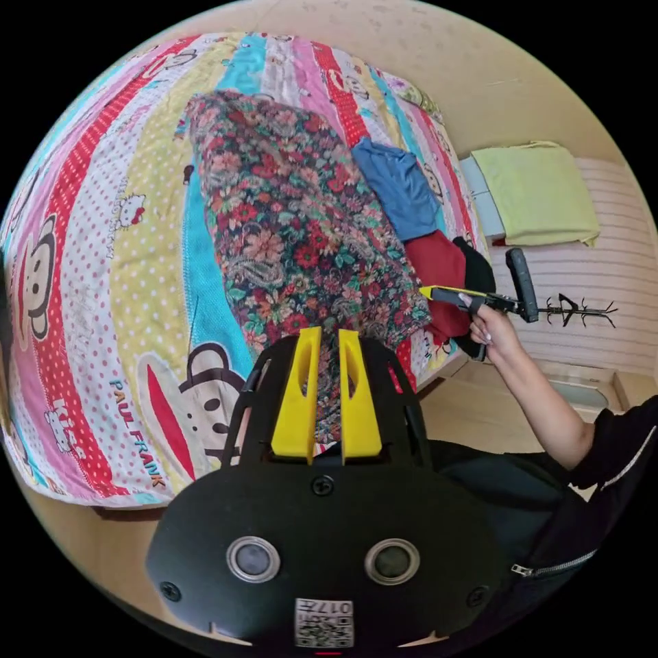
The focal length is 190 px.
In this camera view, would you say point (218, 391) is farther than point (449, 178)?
No

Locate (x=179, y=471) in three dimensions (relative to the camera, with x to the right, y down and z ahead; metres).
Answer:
(-0.199, 0.177, 0.169)

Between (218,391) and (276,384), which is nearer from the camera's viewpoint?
(276,384)

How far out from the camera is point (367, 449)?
61mm

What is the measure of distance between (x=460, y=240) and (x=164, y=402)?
0.766 m

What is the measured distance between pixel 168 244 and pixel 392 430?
281 millimetres

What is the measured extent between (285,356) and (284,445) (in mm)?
48

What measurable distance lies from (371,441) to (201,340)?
21.8cm

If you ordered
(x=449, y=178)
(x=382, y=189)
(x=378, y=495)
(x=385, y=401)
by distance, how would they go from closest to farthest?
(x=378, y=495), (x=385, y=401), (x=382, y=189), (x=449, y=178)

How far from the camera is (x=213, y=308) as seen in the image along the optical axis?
0.207 m

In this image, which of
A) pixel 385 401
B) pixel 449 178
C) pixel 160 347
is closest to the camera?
pixel 385 401

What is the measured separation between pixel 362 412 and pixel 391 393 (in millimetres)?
17

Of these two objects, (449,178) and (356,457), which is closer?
(356,457)

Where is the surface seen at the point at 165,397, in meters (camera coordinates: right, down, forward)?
(-0.197, 0.073, 0.173)

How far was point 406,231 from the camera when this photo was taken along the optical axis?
0.356 m

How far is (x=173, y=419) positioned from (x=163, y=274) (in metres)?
0.173

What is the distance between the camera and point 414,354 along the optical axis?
0.393 meters

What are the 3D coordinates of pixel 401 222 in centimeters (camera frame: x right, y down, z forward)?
(14.7, -23.8, 34.8)

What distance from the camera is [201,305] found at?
0.198m

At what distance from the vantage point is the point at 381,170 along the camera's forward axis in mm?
314

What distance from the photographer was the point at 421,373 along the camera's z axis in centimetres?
41.7

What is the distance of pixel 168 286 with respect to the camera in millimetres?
173

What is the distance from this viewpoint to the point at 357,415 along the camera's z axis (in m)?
0.073
